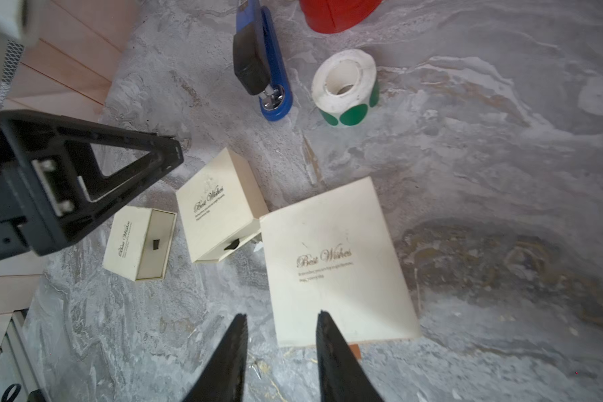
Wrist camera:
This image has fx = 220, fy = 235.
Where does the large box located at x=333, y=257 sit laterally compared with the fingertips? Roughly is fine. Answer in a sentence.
The side-to-side move that centers the gripper on the large box located at x=333, y=257 is 3 centimetres to the right.
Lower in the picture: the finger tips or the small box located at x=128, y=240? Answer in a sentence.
The finger tips are lower in the picture.
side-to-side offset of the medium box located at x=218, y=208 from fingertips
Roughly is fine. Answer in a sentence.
I need to move sideways to line up with the medium box located at x=218, y=208, and the move is 6 centimetres to the left.
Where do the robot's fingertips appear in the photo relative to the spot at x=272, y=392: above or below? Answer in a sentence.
In the photo, the robot's fingertips are above the spot at x=272, y=392.
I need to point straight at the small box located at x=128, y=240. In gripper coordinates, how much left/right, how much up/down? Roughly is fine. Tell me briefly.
Shift 19 centimetres to the left and 8 centimetres down.
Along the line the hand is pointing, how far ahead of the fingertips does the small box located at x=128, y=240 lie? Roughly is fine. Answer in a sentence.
Along the gripper's pointing direction, the small box located at x=128, y=240 lies ahead of the fingertips by 16 centimetres.
